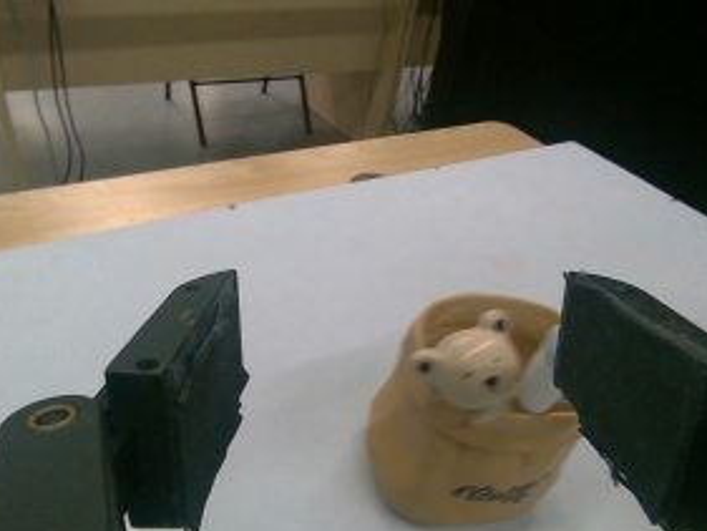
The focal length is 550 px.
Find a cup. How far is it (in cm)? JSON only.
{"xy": [471, 426], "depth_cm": 18.9}
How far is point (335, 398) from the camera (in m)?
0.280
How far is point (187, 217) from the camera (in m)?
0.384
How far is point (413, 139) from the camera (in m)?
0.585
